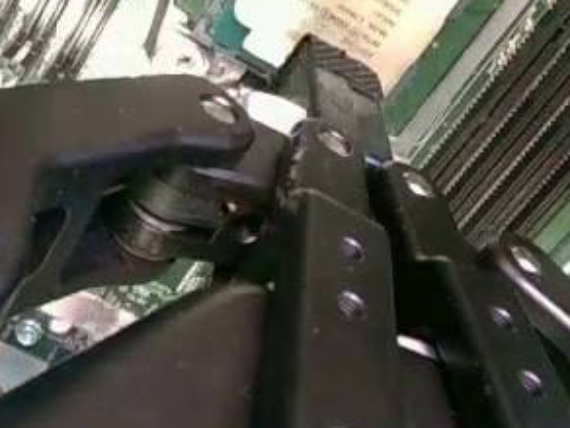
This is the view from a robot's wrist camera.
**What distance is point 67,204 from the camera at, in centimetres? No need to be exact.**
about 10 cm

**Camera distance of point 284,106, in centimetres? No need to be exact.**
about 14 cm

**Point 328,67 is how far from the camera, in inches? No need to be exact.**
about 6 in

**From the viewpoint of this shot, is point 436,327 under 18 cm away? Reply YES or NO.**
YES

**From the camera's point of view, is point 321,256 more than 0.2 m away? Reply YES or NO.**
NO

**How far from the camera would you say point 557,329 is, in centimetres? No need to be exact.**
about 12 cm

